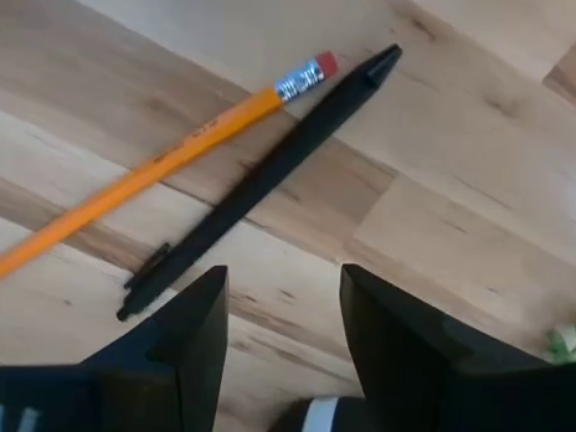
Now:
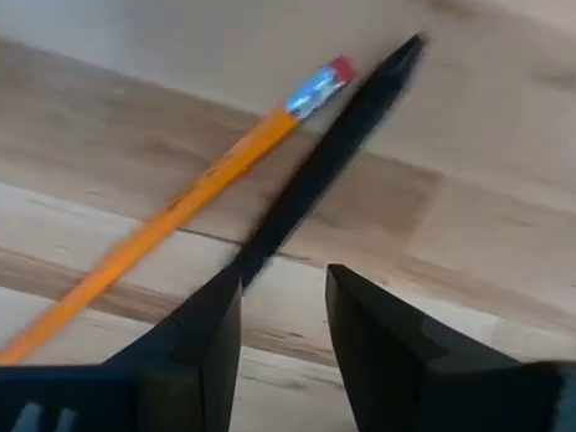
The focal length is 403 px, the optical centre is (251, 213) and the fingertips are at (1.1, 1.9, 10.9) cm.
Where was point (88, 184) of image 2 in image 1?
[85, 127]
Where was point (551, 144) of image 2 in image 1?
[490, 163]
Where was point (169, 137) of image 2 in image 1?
[166, 97]
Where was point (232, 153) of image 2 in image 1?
[219, 120]
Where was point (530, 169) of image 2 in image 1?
[471, 181]
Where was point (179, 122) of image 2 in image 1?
[177, 84]
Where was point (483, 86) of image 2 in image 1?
[441, 101]
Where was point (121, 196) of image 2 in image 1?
[113, 143]
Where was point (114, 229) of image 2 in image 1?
[101, 172]
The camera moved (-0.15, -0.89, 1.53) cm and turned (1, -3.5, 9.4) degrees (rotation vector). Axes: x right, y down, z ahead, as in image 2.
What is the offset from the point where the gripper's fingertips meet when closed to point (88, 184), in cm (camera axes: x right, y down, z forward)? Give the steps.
Same point in image 1: (85, 127)
Lens distortion: small
With the camera's turn undone = (85, 127) rotated by (-1, 3.5, -9.4) degrees = (103, 162)
Shift in y = 162 - 184 = -22 px
Pixels from centre = 162 - 213 = -51 px
Depth = (focal length × move down - pixels from centre × move ahead) / shift = (403 × (-0.89) - (-51) × 1.53) / (-22) = (-358.67 - (-78.03)) / (-22) = -280.64 / (-22) = 12.8 cm
Right of the camera = (x - centre x) × depth / focal length = (88 - 251) × 12.8 / 403 = -5.2 cm
Down from the camera = (y - centre y) × depth / focal length = (184 - 213) × 12.8 / 403 = -0.9 cm
From the fingertips = (right, down, depth) - fingertips = (-5.2, -0.9, 12.8) - (1.1, 1.9, 10.9) = (-6.3, -2.8, 1.9) cm
Between the fingers? no
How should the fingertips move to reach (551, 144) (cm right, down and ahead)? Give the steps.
Same point in image 1: (490, 163)
Lens distortion: small
With the camera's turn undone = (490, 163) rotated by (-1, 3.5, -9.4) degrees = (512, 127)
Shift in x = 512 - 551 = -39 px
Pixels from centre = 512 - 251 = 261 px
Depth = (focal length × move right - pixels from centre × move ahead) / shift = (403 × (-0.15) - 261 × 1.53) / (-39) = (-60.45 - 399.33) / (-39) = -459.78 / (-39) = 11.8 cm
Right of the camera = (x - centre x) × depth / focal length = (551 - 251) × 11.8 / 403 = 8.8 cm
Down from the camera = (y - centre y) × depth / focal length = (144 - 213) × 11.8 / 403 = -2.0 cm
From the fingertips = (right, down, depth) - fingertips = (8.8, -2.0, 11.8) - (1.1, 1.9, 10.9) = (7.7, -3.9, 0.9) cm
Between the fingers? no
